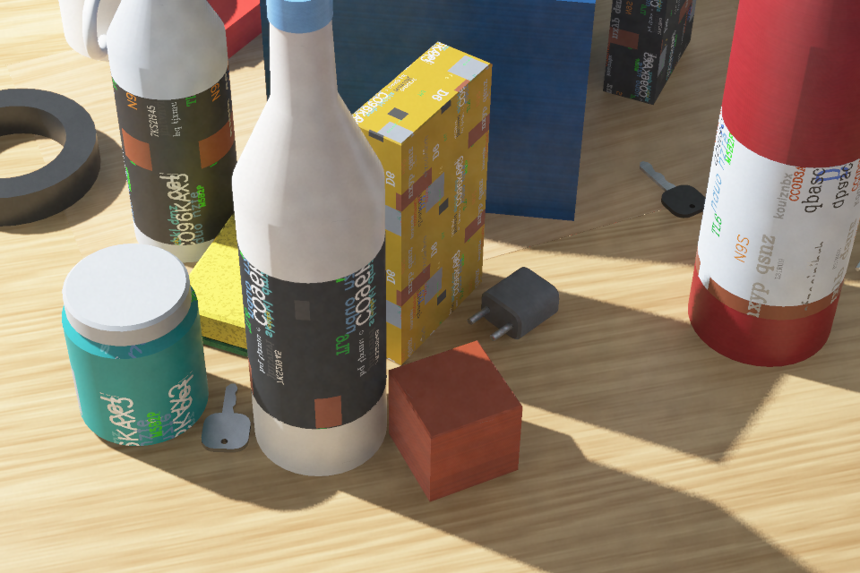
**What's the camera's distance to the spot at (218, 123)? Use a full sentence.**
Looking through the camera, the spot at (218, 123) is about 99.2 cm away.

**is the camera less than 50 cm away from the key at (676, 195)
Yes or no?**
no

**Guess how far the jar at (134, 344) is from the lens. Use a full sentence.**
From where the picture was taken, the jar at (134, 344) is about 88.2 cm away.

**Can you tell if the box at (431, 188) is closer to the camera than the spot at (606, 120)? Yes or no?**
yes

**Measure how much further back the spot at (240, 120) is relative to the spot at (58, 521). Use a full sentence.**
Seen from the camera, the spot at (240, 120) lies further off than the spot at (58, 521) by about 25.3 cm.

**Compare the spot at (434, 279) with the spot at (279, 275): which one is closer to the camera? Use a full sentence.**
Looking at the spot at (434, 279) and the spot at (279, 275), the camera sits closer to the spot at (279, 275).

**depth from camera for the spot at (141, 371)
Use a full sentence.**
Along the camera's viewing axis, the spot at (141, 371) is 89.2 cm out.

